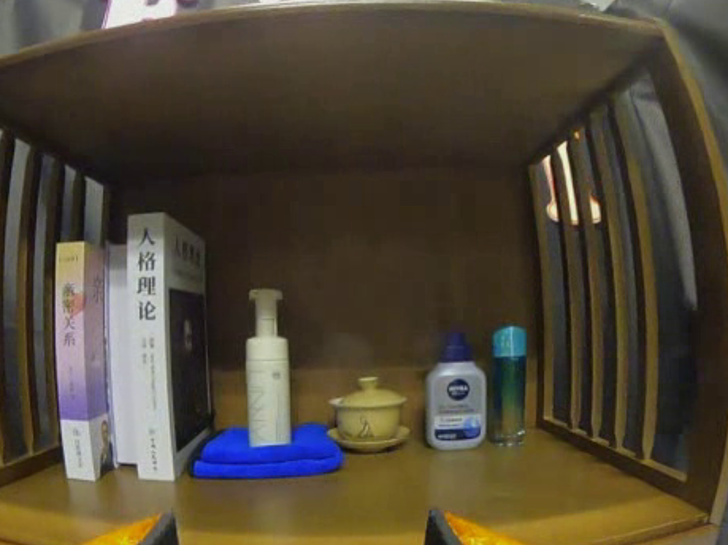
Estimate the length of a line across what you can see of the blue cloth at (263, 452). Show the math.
Actual size ≈ 12.5 cm
Edges: (199, 456), (338, 448)
Apparent size = √((338 - 199)² + (456 - 448)²) = 139 px
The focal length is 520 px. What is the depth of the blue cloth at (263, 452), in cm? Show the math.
Depth = focal length × actual size / apparent size = 520 × 12.5 / 139 = 46.8 cm
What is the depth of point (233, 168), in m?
0.60
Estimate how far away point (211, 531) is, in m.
0.32
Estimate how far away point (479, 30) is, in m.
0.29
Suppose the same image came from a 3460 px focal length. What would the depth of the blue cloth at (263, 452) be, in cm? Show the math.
Depth = focal length × actual size / apparent size = 3460 × 12.5 / 139 = 311.2 cm
